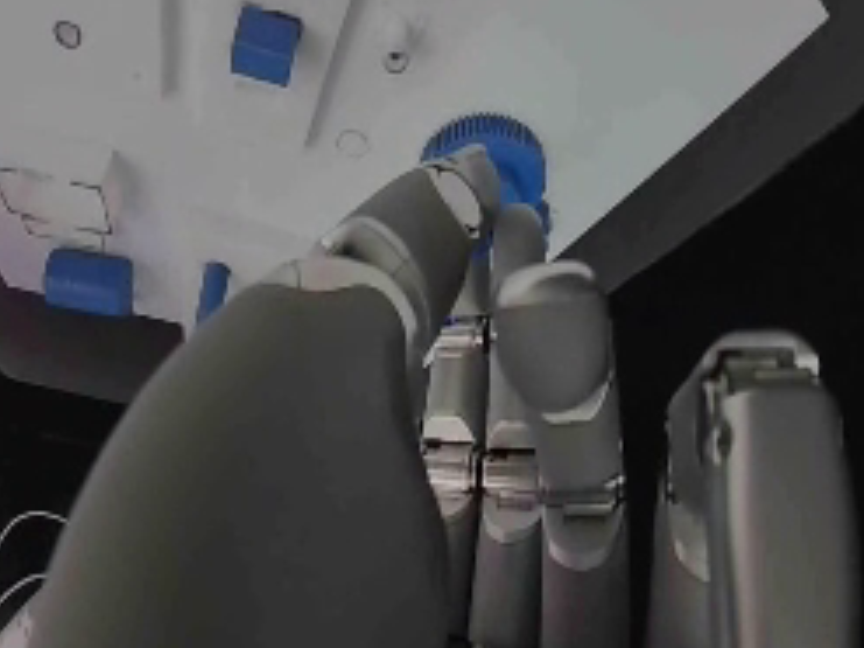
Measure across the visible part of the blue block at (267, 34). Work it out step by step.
Physical size: about 2.1 cm
Opposite edges: (256, 79), (273, 11)
Size in pixels = sqrt((273 - 256)^2 + (79 - 11)^2) = 70 px
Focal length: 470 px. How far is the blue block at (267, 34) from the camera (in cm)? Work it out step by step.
Distance from the camera = focal length * physical size / size in pixels = 470 * 2.1 / 70 = 14.1 cm
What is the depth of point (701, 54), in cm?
14.6
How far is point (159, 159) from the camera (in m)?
0.221
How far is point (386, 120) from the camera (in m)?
0.198
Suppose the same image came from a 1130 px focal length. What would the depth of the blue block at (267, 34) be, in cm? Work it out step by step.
Distance from the camera = focal length * physical size / size in pixels = 1130 * 2.1 / 70 = 33.9 cm
